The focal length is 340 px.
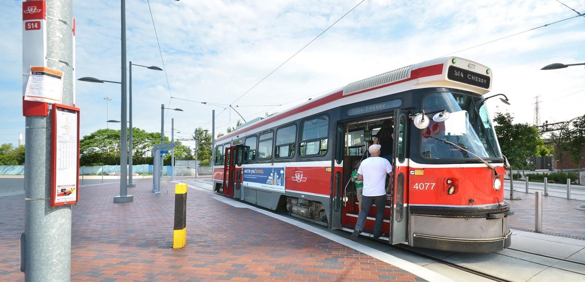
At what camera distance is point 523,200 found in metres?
13.9

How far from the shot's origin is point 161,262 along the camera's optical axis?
16.1 feet

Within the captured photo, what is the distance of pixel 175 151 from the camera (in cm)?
7031

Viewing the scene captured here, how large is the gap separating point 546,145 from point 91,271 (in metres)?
73.1

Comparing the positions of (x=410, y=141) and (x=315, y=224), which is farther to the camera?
(x=315, y=224)

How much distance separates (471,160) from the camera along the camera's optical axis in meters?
5.02

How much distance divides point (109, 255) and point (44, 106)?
11.5 ft

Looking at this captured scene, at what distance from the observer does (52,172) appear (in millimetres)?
2541

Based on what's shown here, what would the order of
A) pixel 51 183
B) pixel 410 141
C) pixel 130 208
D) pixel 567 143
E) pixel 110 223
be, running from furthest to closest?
pixel 567 143 → pixel 130 208 → pixel 110 223 → pixel 410 141 → pixel 51 183

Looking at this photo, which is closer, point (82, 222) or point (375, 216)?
point (375, 216)

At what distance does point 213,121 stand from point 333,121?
2571 centimetres

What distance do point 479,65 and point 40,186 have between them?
613 centimetres

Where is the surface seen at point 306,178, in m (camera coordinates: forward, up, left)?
(8.01, -0.89, -0.33)

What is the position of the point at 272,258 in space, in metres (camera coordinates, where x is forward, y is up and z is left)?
(5.08, -1.77, 0.30)

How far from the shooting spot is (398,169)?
17.6 feet

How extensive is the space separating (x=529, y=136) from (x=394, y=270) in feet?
67.3

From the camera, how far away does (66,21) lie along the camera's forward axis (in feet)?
8.77

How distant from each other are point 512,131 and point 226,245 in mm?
16650

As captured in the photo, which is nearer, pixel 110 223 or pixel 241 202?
pixel 110 223

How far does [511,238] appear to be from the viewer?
266 inches

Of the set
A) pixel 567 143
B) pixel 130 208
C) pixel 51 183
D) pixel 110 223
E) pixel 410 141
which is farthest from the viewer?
pixel 567 143

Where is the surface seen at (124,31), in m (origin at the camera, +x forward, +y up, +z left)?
(12.67, 4.10, 6.28)

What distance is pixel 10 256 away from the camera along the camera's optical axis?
5121 mm
